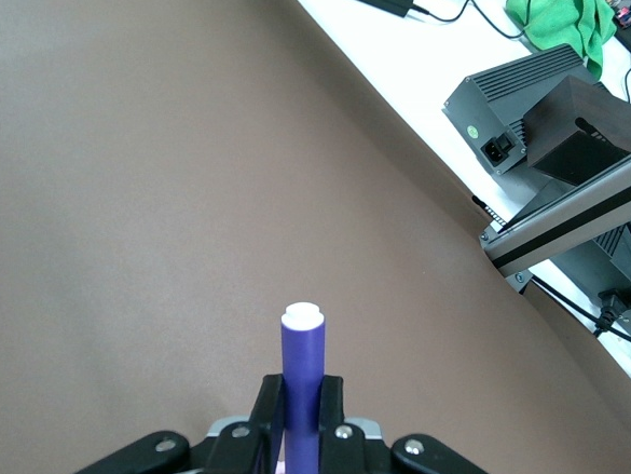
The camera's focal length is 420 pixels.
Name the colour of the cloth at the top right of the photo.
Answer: The cloth is bright green.
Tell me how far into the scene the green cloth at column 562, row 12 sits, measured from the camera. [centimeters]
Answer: 63.6 cm
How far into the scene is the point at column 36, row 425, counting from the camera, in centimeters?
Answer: 27.7 cm
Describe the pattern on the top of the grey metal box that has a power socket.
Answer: Parallel ridges or slots
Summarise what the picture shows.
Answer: A black gripper holds a purple cylinder with a white end above a plain brownish surface, with grey metal boxes, cables, a metal bar and a green cloth off to the upper right.
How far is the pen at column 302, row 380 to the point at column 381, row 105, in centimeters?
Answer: 40.6 cm
